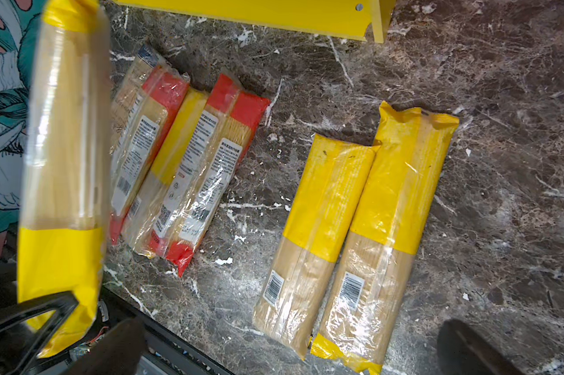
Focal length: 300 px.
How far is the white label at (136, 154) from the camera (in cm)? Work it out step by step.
Actual span ≈ 15.7 cm
Edge pixels: (114, 209), (151, 120)
Apparent span = √((151 − 114)² + (209 − 120)²) = 96 px
Distance from the camera = focal length × actual span ÷ apparent span = 300 × 15.7 ÷ 96 = 49.1 cm
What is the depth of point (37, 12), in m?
0.59
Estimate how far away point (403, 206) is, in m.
0.35
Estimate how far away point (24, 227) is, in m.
0.21
